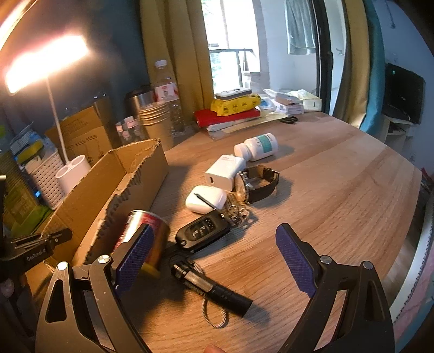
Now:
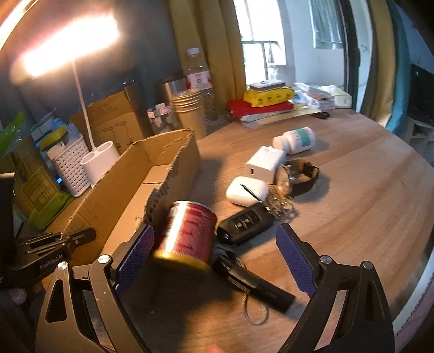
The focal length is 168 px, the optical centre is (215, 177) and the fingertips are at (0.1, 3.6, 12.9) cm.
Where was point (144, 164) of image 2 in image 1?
[118, 172]
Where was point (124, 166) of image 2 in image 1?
[98, 174]
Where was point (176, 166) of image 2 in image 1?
[139, 175]
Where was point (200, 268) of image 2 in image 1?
[153, 274]
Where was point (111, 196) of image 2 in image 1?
[87, 200]
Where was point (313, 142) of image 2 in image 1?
[276, 148]
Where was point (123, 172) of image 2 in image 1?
[97, 179]
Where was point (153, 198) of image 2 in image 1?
[114, 203]
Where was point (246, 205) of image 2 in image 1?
[204, 212]
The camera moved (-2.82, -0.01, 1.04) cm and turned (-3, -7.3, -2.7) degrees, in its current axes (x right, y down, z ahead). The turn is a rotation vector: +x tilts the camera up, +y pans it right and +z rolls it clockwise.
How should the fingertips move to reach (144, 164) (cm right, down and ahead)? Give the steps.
Same point in image 1: (118, 172)
Lens distortion: too large to triangulate
Estimated depth: about 30.6 cm
Right of the camera: about -13.9 cm
Down from the camera: about -2.5 cm
Offset = (right, down, depth) - fingertips = (-13.9, -2.5, 30.6) - (0.1, 3.6, 12.9) = (-14.0, -6.1, 17.7) cm
Is that point where the fingertips would close? no
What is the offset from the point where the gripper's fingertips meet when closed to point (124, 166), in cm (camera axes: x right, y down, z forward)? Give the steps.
Same point in image 1: (98, 174)
Lens distortion: too large to triangulate
Estimated depth: about 26.0 cm
Right of the camera: about -15.8 cm
Down from the camera: about -1.9 cm
Offset = (right, down, depth) - fingertips = (-15.8, -1.9, 26.0) - (0.1, 3.6, 12.9) = (-15.9, -5.5, 13.1) cm
Is that point where the fingertips would close? no
